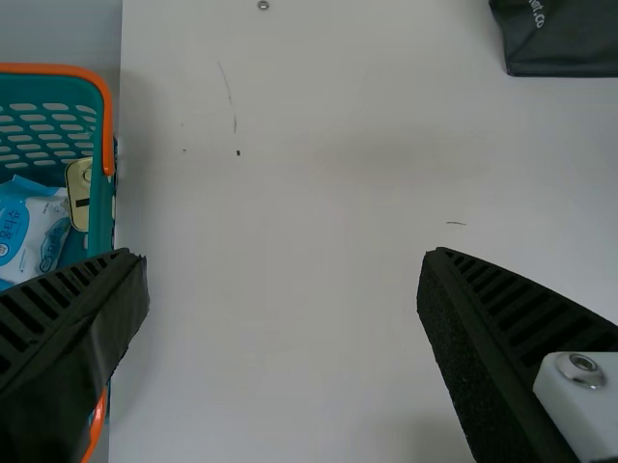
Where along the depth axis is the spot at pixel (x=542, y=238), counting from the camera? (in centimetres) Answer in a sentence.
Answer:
The spot at pixel (x=542, y=238) appears at a camera distance of 43.4 centimetres.
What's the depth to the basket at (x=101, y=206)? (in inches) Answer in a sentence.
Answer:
The basket at (x=101, y=206) has a depth from the camera of 13.1 inches.
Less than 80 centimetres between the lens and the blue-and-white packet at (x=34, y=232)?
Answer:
yep
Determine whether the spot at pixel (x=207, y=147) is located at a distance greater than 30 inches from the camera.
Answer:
nope
